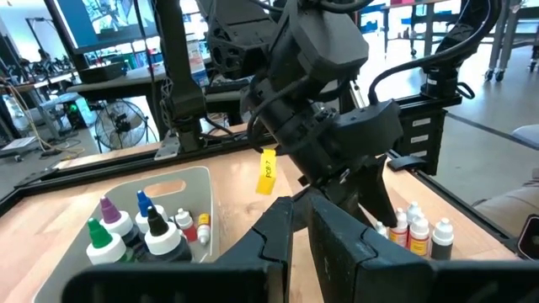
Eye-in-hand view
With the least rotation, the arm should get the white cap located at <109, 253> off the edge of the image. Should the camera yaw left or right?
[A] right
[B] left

A

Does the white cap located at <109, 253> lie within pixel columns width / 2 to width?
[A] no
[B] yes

A

